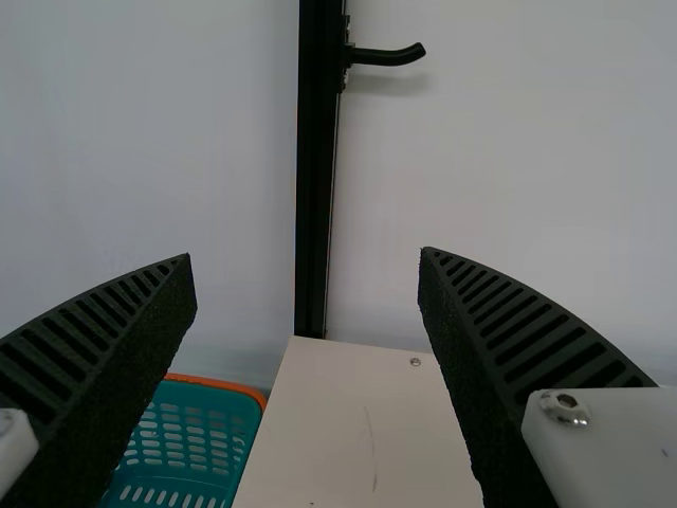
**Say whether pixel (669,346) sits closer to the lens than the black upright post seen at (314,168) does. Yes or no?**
No

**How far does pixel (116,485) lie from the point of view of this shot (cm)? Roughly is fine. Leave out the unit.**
59

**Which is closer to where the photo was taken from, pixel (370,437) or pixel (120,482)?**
pixel (370,437)

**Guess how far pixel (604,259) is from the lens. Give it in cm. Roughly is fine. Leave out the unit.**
53

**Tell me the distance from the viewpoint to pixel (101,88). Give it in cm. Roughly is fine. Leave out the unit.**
47

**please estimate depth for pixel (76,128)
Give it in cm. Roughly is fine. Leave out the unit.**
50

